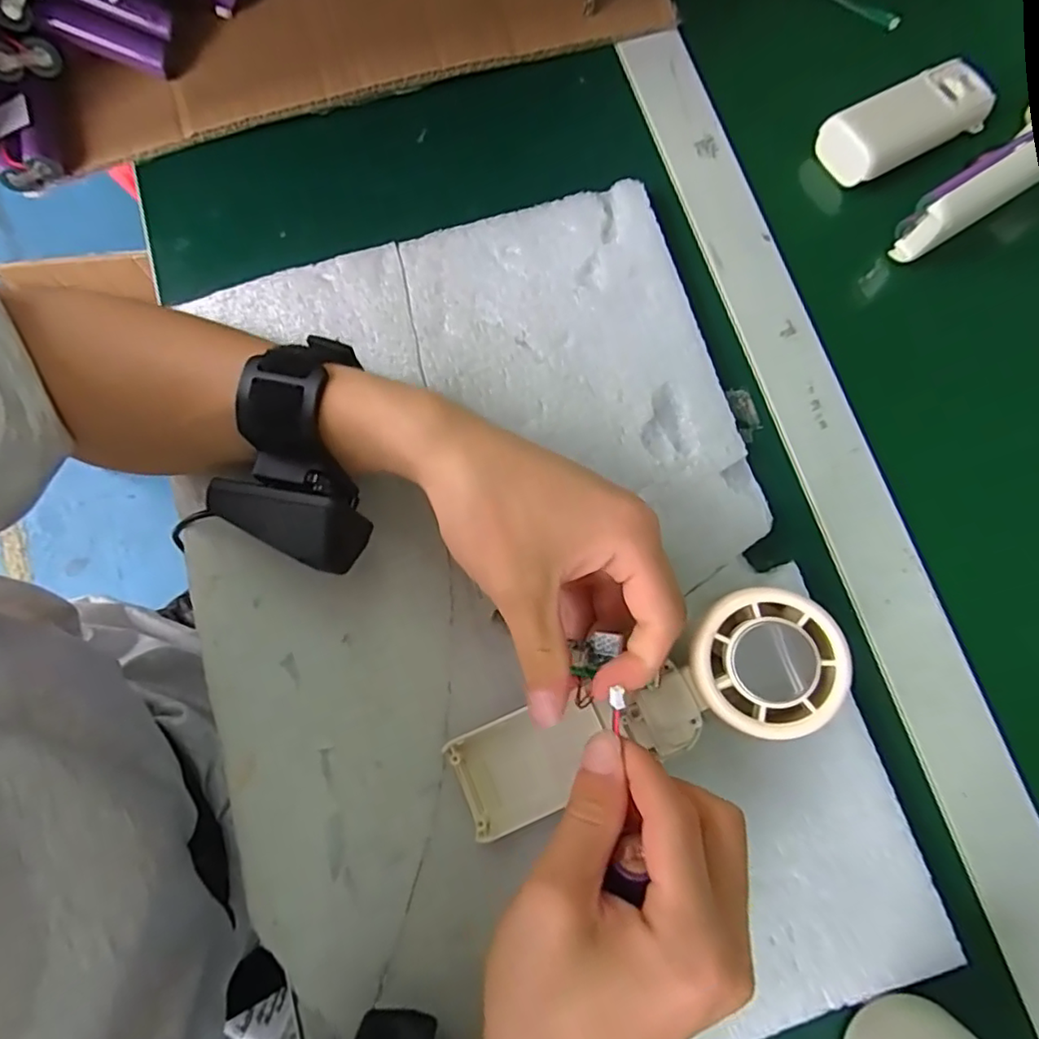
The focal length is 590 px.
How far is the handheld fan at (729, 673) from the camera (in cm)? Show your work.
Endpoints: (454, 771), (846, 639)
Physical span: about 16.9 cm
Apparent span = sqrt((846 - 454)^2 + (771 - 639)^2) = 414 px
Distance from the camera = focal length * physical span / apparent span = 590 * 16.9 / 414 = 24.1 cm
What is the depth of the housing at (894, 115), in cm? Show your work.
Endpoints: (818, 160), (989, 84)
Physical span: about 10.9 cm
Apparent span = sqrt((989 - 818)^2 + (160 - 84)^2) = 187 px
Distance from the camera = focal length * physical span / apparent span = 590 * 10.9 / 187 = 34.4 cm
